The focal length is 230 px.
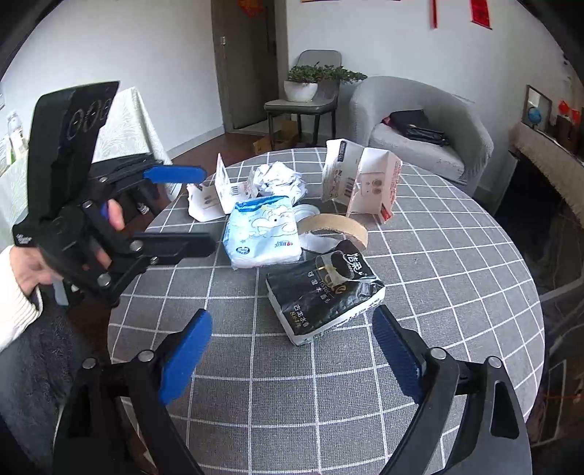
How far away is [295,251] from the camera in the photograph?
0.539ft

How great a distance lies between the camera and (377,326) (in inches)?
4.11

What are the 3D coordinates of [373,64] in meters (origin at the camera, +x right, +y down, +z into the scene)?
(0.546, -1.212, 1.052)

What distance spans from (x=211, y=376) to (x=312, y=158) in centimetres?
32.0

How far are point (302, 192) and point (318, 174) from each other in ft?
0.265

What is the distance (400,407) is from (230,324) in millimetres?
133

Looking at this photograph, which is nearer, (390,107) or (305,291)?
(305,291)

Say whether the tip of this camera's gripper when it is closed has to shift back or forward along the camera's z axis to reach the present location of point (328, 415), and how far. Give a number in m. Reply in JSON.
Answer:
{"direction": "back", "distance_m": 0.024}

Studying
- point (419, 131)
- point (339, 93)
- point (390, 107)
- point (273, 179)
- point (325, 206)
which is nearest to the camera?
point (273, 179)

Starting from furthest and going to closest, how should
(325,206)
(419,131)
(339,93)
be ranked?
(339,93) → (419,131) → (325,206)

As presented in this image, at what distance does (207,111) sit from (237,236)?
92.41 inches

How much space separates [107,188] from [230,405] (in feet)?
0.601

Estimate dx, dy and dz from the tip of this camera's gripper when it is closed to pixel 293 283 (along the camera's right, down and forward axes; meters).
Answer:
(0.000, -0.011, 0.023)

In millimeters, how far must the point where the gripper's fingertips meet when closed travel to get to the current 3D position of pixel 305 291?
21

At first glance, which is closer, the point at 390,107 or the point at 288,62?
the point at 390,107

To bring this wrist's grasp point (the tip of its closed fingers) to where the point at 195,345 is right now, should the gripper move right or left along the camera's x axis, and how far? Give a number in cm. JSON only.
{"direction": "left", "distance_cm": 4.5}

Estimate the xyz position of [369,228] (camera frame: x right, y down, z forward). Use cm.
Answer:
(8.1, -1.8, 22.0)

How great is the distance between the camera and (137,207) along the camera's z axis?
1.125 meters

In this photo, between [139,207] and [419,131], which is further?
[139,207]

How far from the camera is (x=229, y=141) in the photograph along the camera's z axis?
198.1cm

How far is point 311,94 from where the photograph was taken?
3.971ft

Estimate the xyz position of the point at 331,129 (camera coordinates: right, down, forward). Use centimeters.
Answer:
(31.5, -91.8, 158.3)

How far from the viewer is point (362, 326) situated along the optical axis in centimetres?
14.8

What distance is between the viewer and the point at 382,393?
11.2cm

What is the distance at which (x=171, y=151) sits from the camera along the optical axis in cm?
177.2

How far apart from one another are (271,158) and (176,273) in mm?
233

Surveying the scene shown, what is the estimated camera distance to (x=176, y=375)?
2.68 inches
